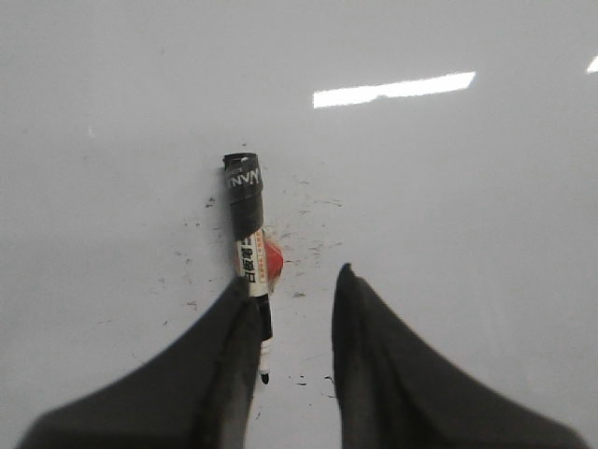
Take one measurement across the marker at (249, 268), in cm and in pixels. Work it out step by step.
Physical size ≈ 1.7 cm
Opposite edges: (237, 270), (267, 266)
Apparent size = √((267 − 237)² + (270 − 266)²) = 30 px
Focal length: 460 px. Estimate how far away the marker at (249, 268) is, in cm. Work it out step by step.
Distance = focal length × physical size ÷ apparent size = 460 × 1.7 ÷ 30 = 26.1 cm
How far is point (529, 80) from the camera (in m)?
0.271
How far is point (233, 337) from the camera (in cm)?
8.7
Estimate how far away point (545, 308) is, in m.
0.301
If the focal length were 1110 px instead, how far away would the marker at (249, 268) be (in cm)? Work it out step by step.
Distance = focal length × physical size ÷ apparent size = 1110 × 1.7 ÷ 30 = 62.9 cm
